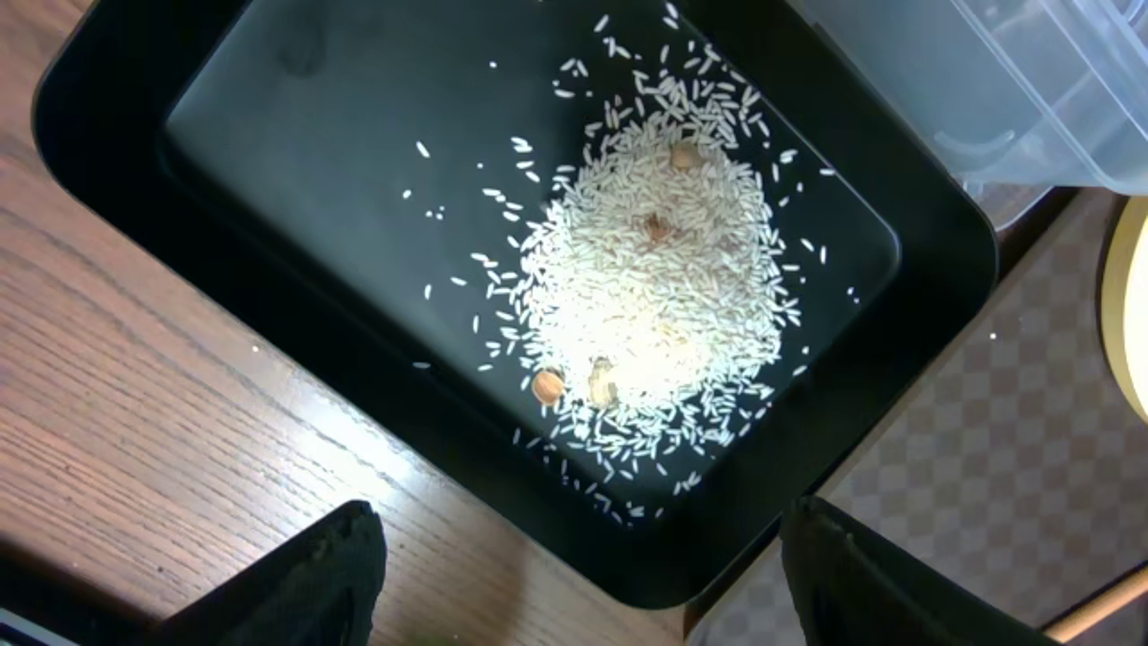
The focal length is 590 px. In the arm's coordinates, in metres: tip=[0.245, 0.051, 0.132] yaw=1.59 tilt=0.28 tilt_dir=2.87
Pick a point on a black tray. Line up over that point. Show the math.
Black tray: at (244, 162)
Where the gripper would land: (548, 342)
Offset right in the image ≈ -0.112 m
Offset up in the image ≈ 0.068 m
Image right, in the arm's axes = (cos(yaw), sin(yaw)) = (cos(1.59), sin(1.59)) = (-0.019, 1.000)
Image up, in the arm's axes = (-sin(yaw), cos(yaw)) = (-1.000, -0.019)
Move = offset right × image right + offset up × image up = -0.112 × (-0.019, 1.000) + 0.068 × (-1.000, -0.019) = (-0.066, -0.113) m
Target = tip + move = (0.245, 0.051) + (-0.066, -0.113) = (0.179, -0.062) m
Length of the move = √((-0.066)² + (-0.113)²) = 0.131 m
Already lined up (within 0.02 m)? 0.131 ≥ 0.02, so no
